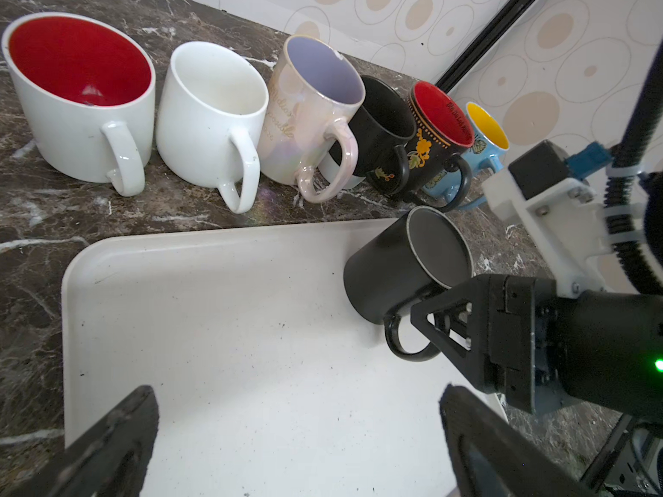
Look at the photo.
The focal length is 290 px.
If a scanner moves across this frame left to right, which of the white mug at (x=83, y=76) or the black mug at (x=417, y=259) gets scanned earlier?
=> The white mug
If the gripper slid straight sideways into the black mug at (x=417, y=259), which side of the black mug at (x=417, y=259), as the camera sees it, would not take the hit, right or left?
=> Right
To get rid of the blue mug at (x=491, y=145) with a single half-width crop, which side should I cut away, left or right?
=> Right
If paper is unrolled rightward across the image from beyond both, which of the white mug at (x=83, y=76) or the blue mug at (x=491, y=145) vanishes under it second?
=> The blue mug
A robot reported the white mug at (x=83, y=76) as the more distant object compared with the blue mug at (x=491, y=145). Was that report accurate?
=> No
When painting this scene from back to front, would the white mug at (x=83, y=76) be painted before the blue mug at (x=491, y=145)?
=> No
